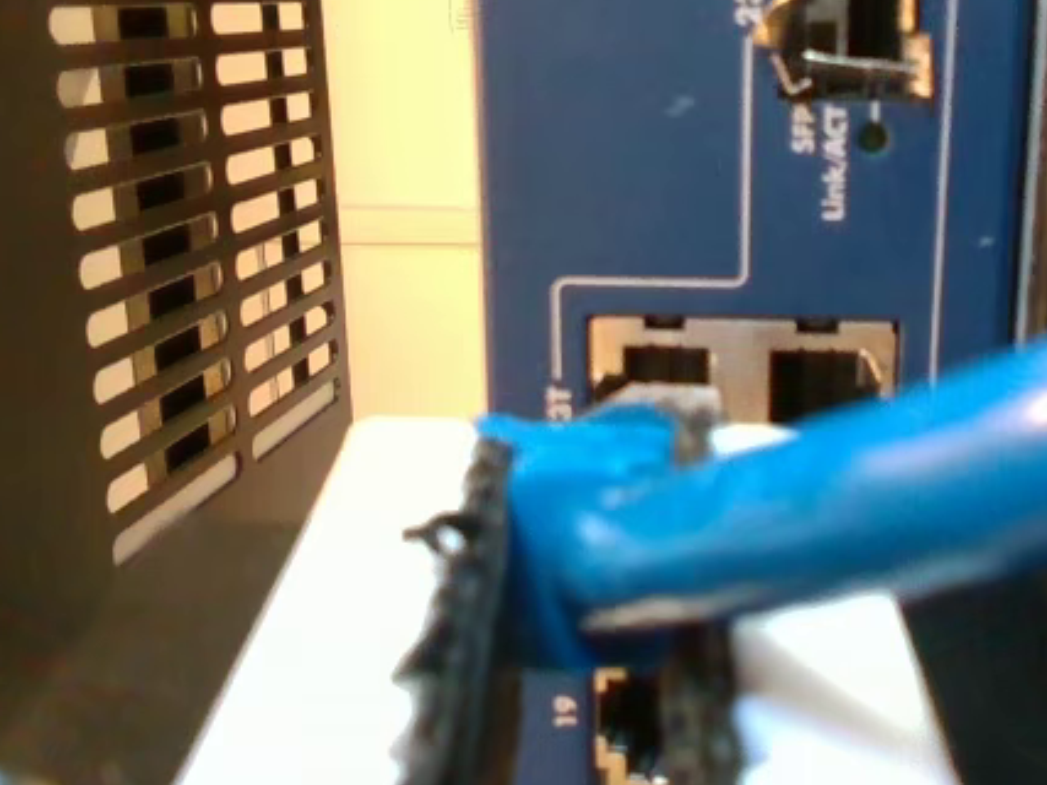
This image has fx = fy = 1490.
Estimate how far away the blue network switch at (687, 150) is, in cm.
12.2
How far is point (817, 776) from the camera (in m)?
0.073
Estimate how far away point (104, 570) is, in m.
0.379
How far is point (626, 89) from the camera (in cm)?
12.2
